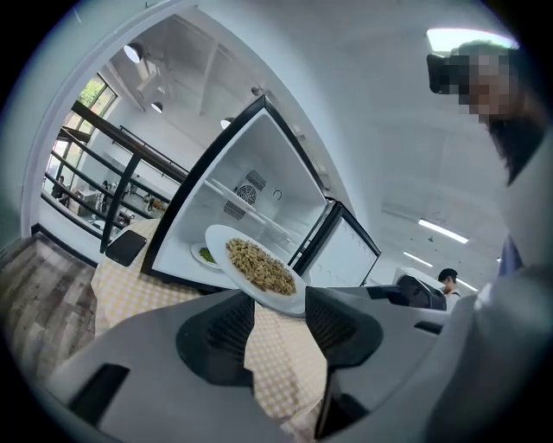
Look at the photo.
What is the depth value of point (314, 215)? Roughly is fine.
479 mm
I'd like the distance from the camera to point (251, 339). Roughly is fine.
273 mm
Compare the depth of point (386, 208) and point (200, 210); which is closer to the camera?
point (200, 210)
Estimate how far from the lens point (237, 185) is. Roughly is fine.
457 mm
